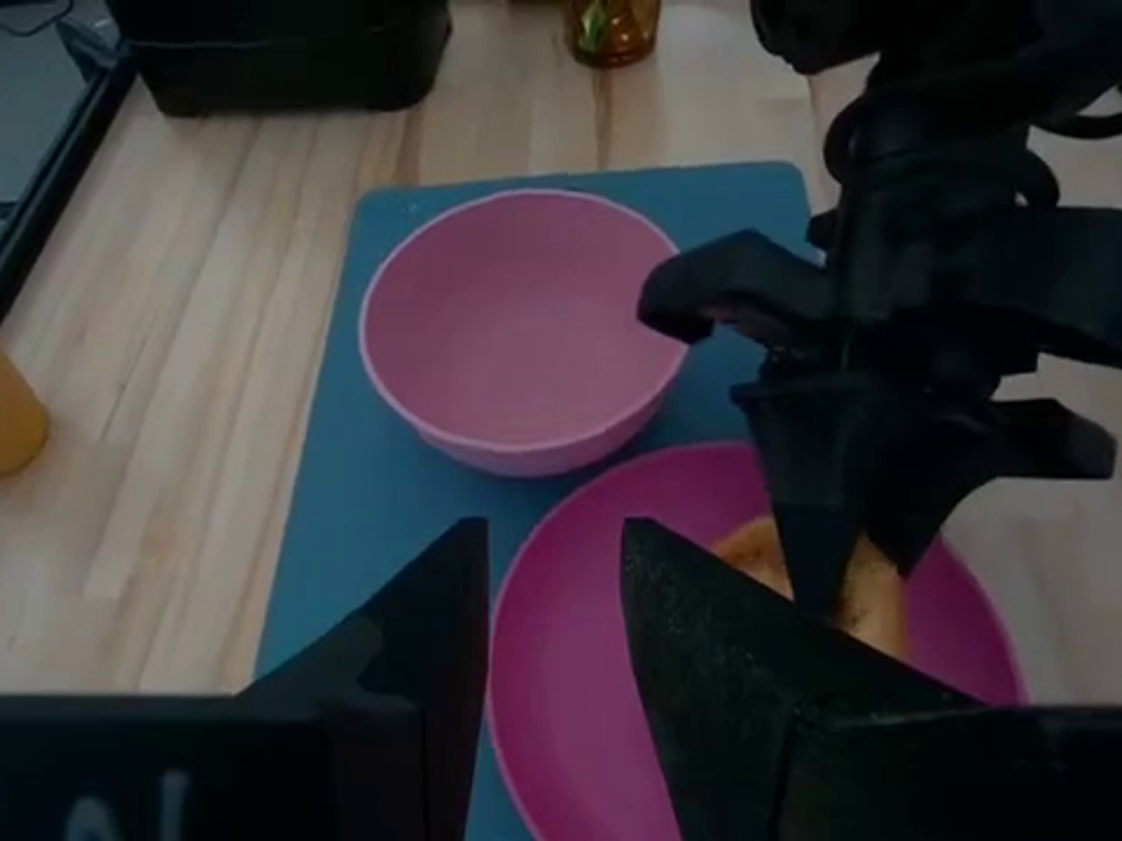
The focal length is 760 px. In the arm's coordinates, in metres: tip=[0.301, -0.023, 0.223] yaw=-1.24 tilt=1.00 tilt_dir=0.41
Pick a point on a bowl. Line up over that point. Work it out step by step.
Bowl: at (517, 363)
Going straight down, the gripper lands at: (604, 833)
Offset right in the picture ≈ -0.027 m
Offset up in the picture ≈ 0.215 m
Picture right, in the arm's axes = (cos(yaw), sin(yaw)) = (cos(-1.24), sin(-1.24)) = (0.325, -0.946)
Picture up, in the arm's axes = (-sin(yaw), cos(yaw)) = (0.946, 0.325)
Move = offset right * picture right + offset up * picture up = -0.027 * (0.325, -0.946) + 0.215 * (0.946, 0.325) = (0.195, 0.095) m
Goal = tip + move = (0.301, -0.023) + (0.195, 0.095) = (0.496, 0.072) m
Distance to move = sqrt(0.195^2 + 0.095^2) = 0.217 m
Lined up to begin with (within 0.02 m)? 0.217 >= 0.02, so no
